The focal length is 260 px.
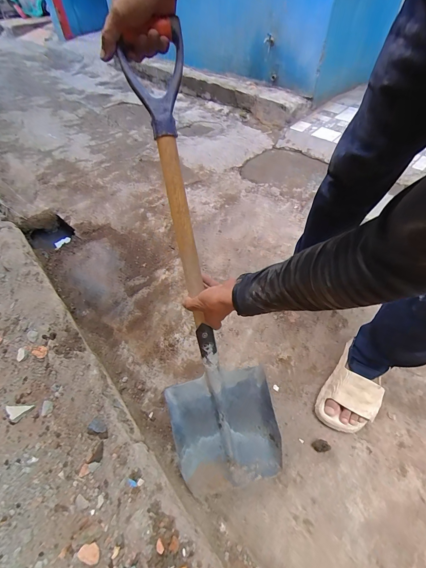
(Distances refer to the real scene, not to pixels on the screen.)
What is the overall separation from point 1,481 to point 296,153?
179.2cm

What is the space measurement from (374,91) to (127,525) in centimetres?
88.1

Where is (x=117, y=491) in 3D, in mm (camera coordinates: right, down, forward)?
(-178, 387, 496)

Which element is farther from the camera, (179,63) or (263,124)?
(263,124)

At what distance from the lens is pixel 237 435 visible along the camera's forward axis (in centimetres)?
60.4

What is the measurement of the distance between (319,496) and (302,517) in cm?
5.5

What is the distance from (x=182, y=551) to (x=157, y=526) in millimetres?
54

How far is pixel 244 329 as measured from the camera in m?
0.86

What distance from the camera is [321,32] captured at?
1.51 m

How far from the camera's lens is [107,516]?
1.585 feet

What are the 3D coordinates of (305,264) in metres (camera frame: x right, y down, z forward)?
(0.116, -0.024, 0.332)

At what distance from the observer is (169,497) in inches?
19.74

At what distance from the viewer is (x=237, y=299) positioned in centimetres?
42.1

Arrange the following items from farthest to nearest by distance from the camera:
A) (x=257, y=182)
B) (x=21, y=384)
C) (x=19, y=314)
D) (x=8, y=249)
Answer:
(x=257, y=182), (x=8, y=249), (x=19, y=314), (x=21, y=384)

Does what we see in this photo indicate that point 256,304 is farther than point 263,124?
No

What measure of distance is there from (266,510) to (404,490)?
12.24 inches

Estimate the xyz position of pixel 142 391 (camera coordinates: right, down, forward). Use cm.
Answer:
(-19.5, 29.8, 73.3)

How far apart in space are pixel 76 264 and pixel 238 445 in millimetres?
877

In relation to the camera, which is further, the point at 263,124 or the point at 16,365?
the point at 263,124

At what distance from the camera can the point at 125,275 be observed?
3.356ft

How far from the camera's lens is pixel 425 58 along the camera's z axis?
1.288 ft

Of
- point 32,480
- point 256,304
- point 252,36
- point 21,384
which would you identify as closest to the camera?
point 256,304

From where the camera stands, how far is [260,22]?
1.68 meters
